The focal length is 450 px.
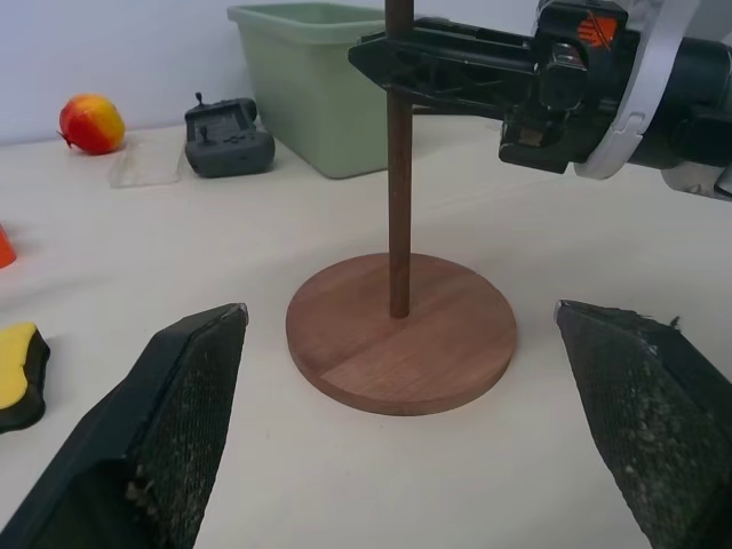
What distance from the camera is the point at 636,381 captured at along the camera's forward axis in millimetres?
74

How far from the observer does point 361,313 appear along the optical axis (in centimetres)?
28.3

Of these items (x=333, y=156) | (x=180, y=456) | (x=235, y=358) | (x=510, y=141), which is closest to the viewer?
(x=180, y=456)

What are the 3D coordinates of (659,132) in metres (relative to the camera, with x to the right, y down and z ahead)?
(0.109, -0.053, 0.165)

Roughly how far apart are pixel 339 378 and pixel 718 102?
19.9 cm

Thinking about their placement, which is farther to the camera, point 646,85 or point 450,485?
point 450,485

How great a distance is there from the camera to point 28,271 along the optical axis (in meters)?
0.353

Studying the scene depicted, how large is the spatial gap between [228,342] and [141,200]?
1.389ft

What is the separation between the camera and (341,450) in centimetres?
21.8

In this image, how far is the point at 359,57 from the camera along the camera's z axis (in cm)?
18.5

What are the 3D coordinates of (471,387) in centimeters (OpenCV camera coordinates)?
(5.6, 5.8, 23.7)

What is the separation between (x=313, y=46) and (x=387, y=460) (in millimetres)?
342

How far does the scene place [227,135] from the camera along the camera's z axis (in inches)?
19.50

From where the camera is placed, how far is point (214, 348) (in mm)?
83

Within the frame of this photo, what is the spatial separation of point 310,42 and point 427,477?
351 millimetres

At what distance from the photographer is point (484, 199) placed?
436 mm

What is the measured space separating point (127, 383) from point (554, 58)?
16.3cm

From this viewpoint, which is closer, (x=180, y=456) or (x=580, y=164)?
(x=180, y=456)

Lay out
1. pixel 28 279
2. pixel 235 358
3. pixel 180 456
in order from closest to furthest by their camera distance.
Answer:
pixel 180 456 < pixel 235 358 < pixel 28 279

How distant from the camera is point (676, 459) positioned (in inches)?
2.54

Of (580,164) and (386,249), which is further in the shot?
(386,249)

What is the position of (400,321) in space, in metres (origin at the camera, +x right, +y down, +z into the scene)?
(0.022, 0.028, 0.276)

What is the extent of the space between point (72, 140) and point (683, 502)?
0.652m
